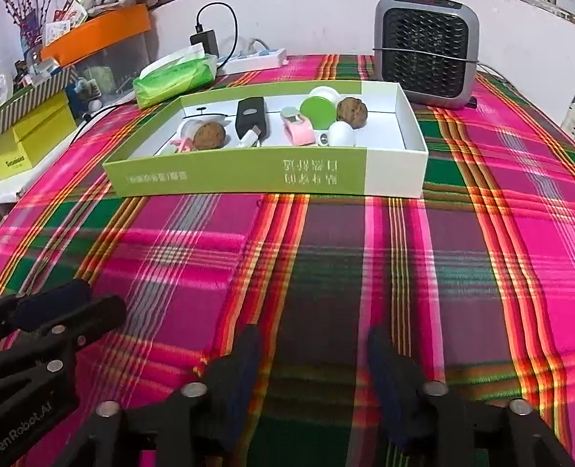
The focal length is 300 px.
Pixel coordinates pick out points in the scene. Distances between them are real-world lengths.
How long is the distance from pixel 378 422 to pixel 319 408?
0.080 ft

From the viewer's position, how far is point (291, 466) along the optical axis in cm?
8.7

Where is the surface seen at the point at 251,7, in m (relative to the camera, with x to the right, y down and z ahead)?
(-0.090, -0.496, 0.515)

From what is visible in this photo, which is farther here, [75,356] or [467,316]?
[467,316]

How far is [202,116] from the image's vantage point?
266 mm

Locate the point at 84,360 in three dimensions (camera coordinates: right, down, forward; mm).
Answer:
(-115, 67, 127)

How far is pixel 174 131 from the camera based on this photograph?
301 millimetres

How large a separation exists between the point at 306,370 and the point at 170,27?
2.595 feet

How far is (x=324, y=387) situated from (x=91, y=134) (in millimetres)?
499

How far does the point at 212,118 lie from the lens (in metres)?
0.269

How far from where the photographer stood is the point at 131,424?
6.4 centimetres

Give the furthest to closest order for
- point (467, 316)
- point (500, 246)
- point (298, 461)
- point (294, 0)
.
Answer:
point (294, 0) > point (500, 246) > point (467, 316) > point (298, 461)

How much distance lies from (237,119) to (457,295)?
22.2 centimetres

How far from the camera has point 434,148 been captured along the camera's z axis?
225 millimetres

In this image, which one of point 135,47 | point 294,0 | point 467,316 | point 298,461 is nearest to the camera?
point 298,461

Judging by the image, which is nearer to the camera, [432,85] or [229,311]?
[229,311]

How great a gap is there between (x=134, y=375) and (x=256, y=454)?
0.232ft

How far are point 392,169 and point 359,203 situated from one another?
3.0 centimetres

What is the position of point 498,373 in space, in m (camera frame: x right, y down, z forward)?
(0.092, 0.060, 0.096)

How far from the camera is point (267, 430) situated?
98 millimetres

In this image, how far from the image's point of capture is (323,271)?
0.151 m

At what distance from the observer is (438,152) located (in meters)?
0.221

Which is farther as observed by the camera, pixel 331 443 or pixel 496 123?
pixel 496 123
